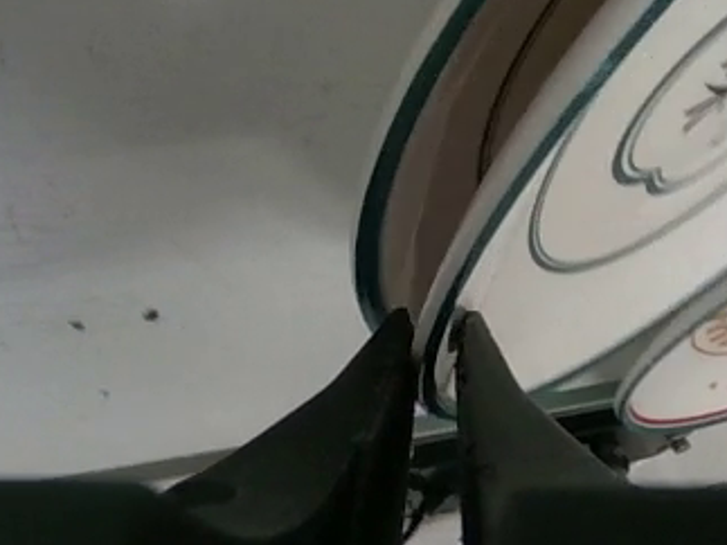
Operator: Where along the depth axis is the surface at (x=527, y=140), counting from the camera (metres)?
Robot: Approximately 0.132 m.
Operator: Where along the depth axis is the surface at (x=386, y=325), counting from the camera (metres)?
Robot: Approximately 0.139 m.
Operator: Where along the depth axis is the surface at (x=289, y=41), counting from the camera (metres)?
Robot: Approximately 0.155 m.
